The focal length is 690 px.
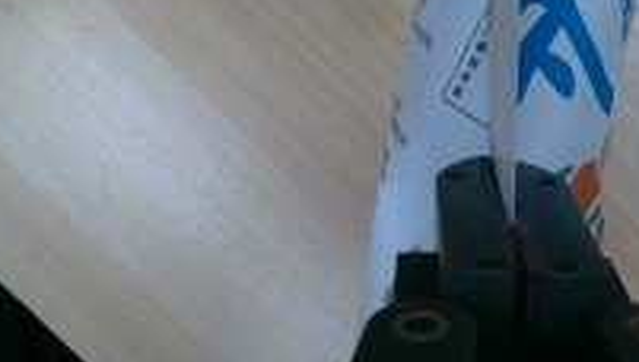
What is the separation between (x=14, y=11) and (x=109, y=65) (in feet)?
0.122

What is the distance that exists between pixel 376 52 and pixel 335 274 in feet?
0.240

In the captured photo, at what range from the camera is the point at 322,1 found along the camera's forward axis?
228mm

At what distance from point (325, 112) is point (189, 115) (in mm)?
45

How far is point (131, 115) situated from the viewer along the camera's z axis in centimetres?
24.1

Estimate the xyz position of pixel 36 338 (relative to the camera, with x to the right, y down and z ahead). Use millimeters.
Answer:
(-113, 64, 303)

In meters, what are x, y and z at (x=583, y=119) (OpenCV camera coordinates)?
(0.048, -0.011, 0.120)

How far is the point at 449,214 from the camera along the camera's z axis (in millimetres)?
93

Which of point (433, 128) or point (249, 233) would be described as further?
point (249, 233)

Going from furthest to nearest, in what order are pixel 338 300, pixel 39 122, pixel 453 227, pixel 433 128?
pixel 39 122 → pixel 338 300 → pixel 433 128 → pixel 453 227

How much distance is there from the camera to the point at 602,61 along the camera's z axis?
0.118 metres

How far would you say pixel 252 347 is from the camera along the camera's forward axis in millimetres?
232

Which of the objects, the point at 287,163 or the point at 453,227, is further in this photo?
the point at 287,163

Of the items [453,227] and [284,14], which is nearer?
[453,227]

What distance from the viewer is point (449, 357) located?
2.64 inches

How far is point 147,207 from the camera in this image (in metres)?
0.240

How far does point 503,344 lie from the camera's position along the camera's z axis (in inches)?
3.11

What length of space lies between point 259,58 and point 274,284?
74 mm

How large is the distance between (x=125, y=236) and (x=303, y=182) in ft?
0.203

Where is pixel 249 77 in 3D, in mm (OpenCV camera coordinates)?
(-22, -34, 233)

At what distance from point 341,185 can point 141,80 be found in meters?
0.075

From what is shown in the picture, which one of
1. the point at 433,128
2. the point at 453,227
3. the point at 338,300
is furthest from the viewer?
the point at 338,300

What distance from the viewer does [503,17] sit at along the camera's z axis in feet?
0.340
